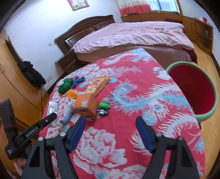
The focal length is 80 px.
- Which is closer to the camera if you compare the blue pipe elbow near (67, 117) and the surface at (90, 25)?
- the blue pipe elbow near (67, 117)
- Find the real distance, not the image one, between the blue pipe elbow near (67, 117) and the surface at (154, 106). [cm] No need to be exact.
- approx. 25 cm
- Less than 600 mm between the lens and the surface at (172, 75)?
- yes
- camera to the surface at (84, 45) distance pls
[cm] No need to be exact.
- approx. 129 cm
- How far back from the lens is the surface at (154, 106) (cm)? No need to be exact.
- approx. 17 cm
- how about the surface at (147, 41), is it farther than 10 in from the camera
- yes
